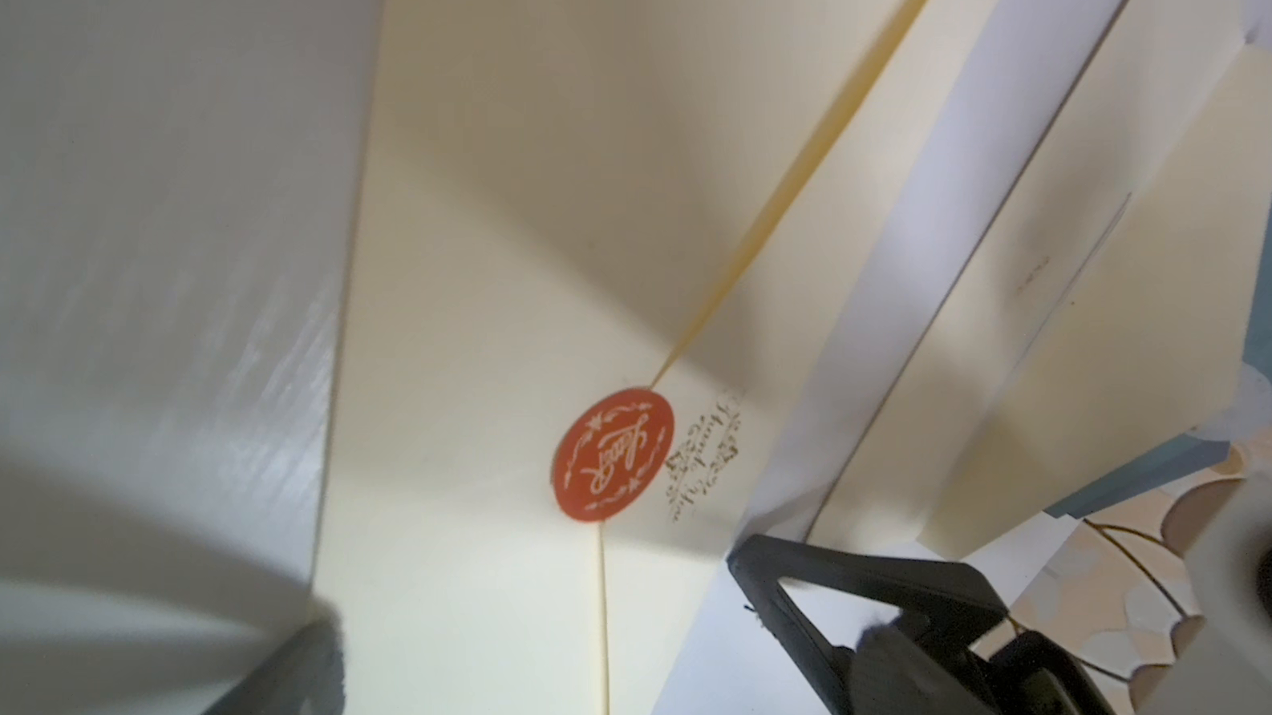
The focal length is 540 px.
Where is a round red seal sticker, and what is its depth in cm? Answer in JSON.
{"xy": [613, 450], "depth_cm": 11.4}
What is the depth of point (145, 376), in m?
0.067
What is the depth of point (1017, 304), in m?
0.194
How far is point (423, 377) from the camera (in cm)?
8.5
